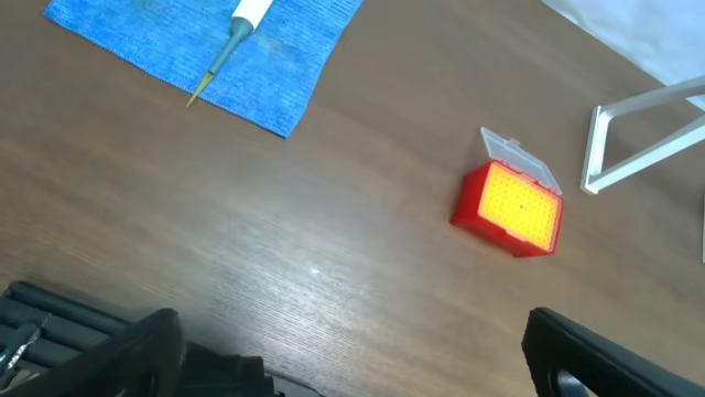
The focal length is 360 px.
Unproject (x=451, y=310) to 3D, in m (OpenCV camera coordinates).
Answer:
(0.135, 0.141, 0.456)

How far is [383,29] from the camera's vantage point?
0.531 metres

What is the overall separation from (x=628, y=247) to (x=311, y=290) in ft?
1.726

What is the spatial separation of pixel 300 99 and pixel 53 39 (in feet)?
0.908

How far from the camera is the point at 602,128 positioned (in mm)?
602

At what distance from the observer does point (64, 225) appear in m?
0.353

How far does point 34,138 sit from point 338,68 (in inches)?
13.95

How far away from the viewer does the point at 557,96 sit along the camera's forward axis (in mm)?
609

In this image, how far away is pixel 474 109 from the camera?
54.6 cm

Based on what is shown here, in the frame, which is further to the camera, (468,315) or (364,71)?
(364,71)

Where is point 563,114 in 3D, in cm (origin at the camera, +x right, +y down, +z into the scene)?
(37.0, -14.6, 60.3)

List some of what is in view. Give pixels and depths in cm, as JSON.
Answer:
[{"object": "box", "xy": [509, 207], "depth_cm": 45.2}, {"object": "cloth", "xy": [288, 50], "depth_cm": 47.1}]

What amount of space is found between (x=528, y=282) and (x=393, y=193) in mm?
233

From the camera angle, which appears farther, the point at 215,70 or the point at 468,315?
the point at 468,315

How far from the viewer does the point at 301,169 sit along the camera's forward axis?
44.0cm

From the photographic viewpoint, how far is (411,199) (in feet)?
1.565

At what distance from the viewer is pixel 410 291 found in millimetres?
446

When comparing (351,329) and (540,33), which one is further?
(540,33)
